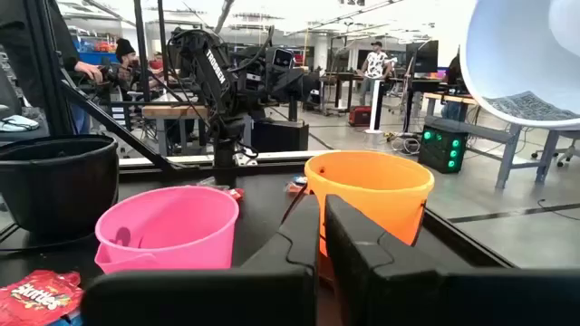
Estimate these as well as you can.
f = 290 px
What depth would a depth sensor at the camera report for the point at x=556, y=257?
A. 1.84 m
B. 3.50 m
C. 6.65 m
A. 1.84 m
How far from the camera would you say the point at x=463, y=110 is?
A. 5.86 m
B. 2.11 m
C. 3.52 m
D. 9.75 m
C. 3.52 m
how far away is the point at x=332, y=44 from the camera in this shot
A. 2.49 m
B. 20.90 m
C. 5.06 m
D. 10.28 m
C. 5.06 m
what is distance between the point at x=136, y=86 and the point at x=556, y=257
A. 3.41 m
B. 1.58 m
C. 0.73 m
A. 3.41 m
